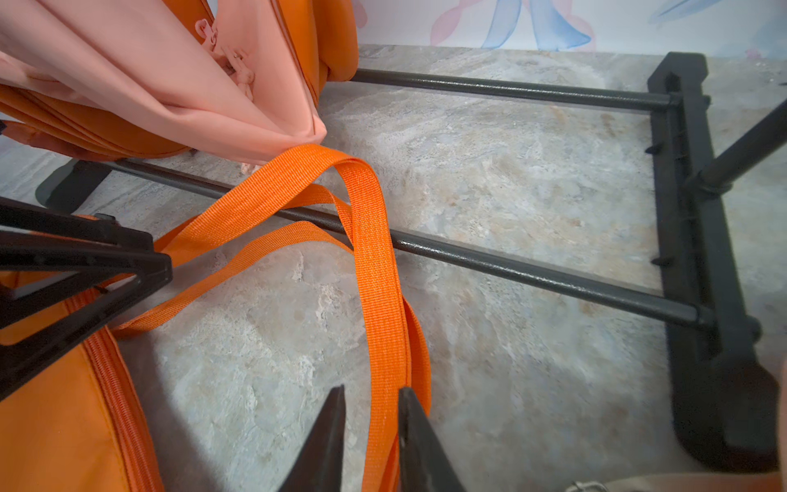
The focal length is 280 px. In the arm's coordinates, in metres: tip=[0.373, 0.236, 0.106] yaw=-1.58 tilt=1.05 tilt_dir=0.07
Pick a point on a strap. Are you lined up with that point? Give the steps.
Strap: pixel (375, 276)
Going straight down, the gripper lands at: (393, 415)
Offset right in the picture ≈ -0.009 m
Offset up in the picture ≈ 0.070 m
Picture right, in the arm's axes = (cos(yaw), sin(yaw)) = (cos(-1.58), sin(-1.58)) = (-0.009, -1.000)
Picture up, in the arm's axes = (-sin(yaw), cos(yaw)) = (1.000, -0.009)
Move = offset right * picture right + offset up * picture up = -0.009 * (-0.009, -1.000) + 0.070 * (1.000, -0.009) = (0.070, 0.008) m
Target = tip + move = (0.373, 0.236) + (0.070, 0.008) = (0.443, 0.244) m
Length of the move = sqrt(0.070^2 + 0.008^2) = 0.070 m
Lined up (within 0.02 m)? 0.070 >= 0.02, so no
